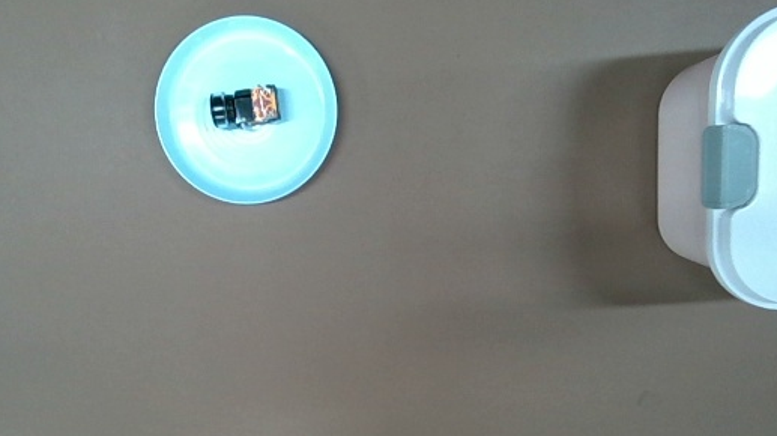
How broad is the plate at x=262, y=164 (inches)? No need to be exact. About 7 in.
